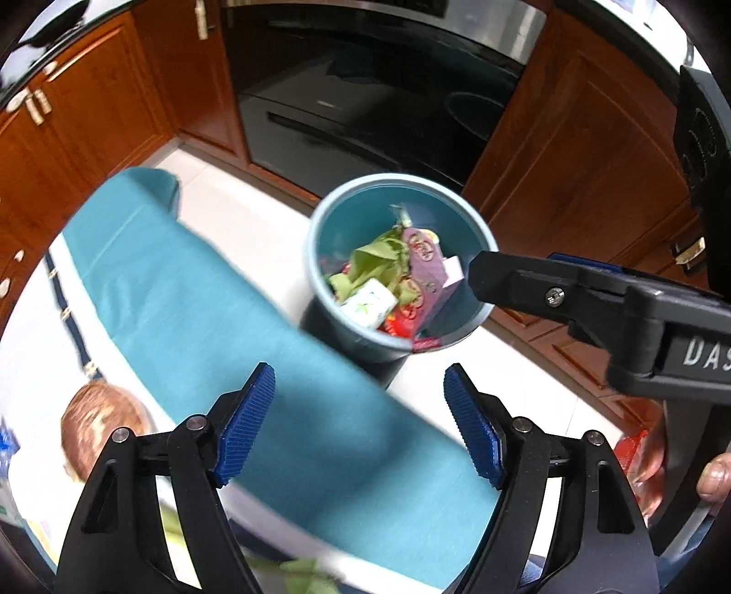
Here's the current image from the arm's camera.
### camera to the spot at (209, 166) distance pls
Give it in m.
~0.894 m

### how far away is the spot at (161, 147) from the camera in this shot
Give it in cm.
~83.2 cm

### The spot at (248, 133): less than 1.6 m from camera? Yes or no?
yes

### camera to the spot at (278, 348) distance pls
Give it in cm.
~20.1 cm

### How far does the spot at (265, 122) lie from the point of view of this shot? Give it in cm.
~56.7 cm

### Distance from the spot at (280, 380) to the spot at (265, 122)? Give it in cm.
~64.0 cm

